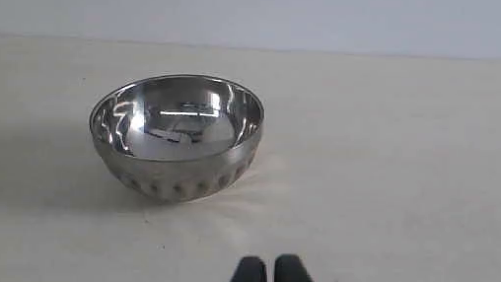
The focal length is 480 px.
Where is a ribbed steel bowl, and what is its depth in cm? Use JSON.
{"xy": [176, 136], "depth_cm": 43.2}
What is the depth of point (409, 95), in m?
0.576
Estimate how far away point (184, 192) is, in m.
0.365
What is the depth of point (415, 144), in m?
0.486
